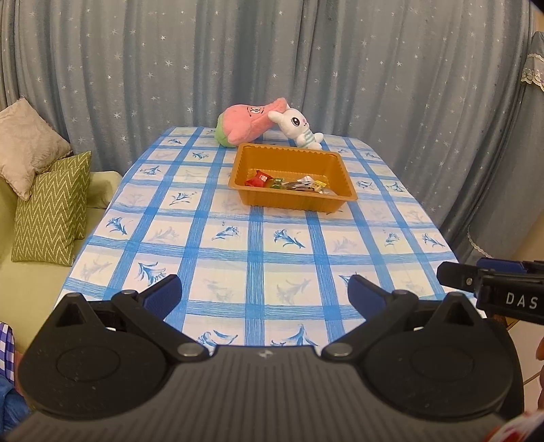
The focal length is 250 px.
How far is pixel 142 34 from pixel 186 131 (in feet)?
1.507

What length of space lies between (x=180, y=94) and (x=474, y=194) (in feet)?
5.406

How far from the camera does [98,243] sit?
1.368 ft

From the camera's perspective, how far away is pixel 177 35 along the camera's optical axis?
0.732 m

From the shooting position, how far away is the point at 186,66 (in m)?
0.814

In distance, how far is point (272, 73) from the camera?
815mm

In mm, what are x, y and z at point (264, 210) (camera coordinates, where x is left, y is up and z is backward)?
(2, 11, -551)

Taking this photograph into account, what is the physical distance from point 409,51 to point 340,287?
0.983 metres

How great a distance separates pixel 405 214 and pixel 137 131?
1071 mm

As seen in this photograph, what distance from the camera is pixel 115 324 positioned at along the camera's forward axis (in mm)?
80

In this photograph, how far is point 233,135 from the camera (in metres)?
0.705

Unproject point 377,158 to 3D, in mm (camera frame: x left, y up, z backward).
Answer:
(-402, 201, -833)

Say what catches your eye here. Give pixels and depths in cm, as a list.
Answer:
- blue-checked table (258, 258): 44.1 cm
- orange tray (344, 174): 57.6 cm
- red packet (260, 177): 60.3 cm
- white bunny plush (298, 127): 71.9 cm
- pink plush (248, 124): 72.8 cm

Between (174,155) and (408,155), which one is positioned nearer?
(174,155)

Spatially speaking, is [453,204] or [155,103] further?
[453,204]

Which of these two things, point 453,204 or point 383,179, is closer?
point 383,179

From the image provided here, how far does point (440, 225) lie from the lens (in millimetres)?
1244

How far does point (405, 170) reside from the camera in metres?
1.207
